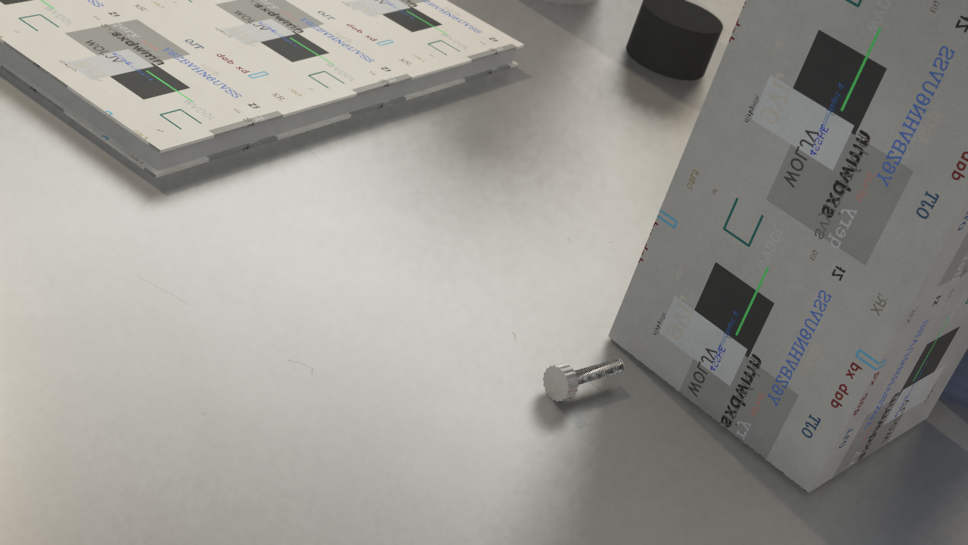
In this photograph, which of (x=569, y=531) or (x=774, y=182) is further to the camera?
(x=774, y=182)

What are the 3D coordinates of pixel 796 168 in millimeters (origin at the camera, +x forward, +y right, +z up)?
(343, 77, 26)

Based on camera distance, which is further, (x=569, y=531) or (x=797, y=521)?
(x=797, y=521)

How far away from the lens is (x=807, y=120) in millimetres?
339

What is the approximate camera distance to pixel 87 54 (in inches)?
16.91

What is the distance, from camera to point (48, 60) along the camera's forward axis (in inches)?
16.51

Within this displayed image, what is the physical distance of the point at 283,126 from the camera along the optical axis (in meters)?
0.440

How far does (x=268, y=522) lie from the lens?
29.8 centimetres

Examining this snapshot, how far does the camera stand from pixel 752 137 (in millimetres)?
350

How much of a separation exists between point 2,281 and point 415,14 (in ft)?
0.768

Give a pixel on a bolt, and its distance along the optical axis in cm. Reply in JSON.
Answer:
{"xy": [569, 379], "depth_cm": 36.0}

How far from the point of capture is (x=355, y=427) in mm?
333

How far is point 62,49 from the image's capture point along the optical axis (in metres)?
0.428

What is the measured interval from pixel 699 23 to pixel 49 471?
14.45 inches

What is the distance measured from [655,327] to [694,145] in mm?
53

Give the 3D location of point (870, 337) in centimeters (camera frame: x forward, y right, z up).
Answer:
(33.9, 9.4, -1.6)

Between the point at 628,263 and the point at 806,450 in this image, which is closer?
the point at 806,450

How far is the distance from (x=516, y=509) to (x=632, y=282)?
0.288ft
